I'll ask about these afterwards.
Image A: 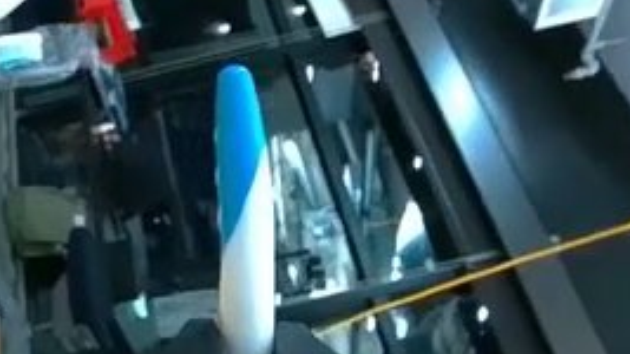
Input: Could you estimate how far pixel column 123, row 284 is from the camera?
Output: I'd estimate 1.95 metres.
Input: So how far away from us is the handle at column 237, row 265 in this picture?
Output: That's 0.10 metres.
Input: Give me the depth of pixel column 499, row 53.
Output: That's 4.21 metres.
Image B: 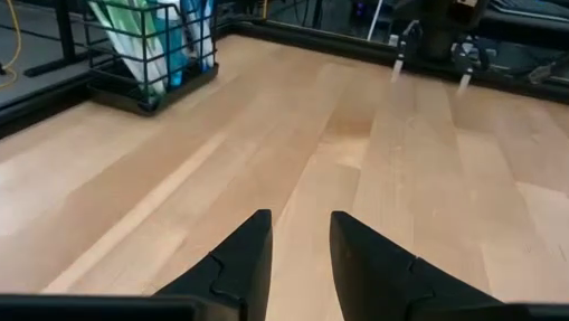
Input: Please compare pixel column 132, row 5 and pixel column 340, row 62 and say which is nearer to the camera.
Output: Pixel column 132, row 5 is nearer the lens.
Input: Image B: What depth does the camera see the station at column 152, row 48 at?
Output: Around 0.34 metres.
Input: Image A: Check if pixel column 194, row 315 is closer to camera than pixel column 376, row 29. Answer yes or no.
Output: Yes.
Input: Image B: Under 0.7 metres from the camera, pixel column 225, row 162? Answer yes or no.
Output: Yes.
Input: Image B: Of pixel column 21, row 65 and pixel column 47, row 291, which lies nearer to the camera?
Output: That's pixel column 47, row 291.
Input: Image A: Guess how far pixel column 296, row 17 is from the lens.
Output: Somewhere near 4.62 metres.
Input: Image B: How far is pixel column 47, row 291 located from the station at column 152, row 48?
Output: Estimated: 0.24 metres.
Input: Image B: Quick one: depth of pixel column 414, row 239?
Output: The depth is 0.26 metres.
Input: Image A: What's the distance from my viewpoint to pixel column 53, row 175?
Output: Approximately 4.00 metres.
